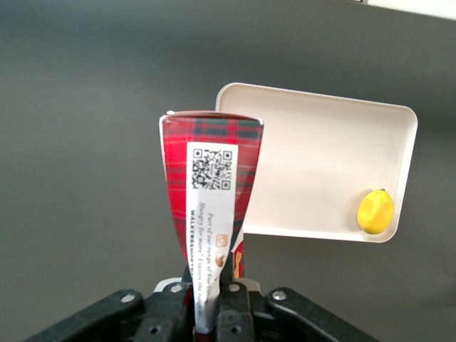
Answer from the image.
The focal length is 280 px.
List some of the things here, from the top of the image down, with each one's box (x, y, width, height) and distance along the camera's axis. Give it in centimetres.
beige rectangular tray: [216, 83, 202, 159]; 51.9 cm
yellow lemon: [357, 189, 38, 45]; 50.3 cm

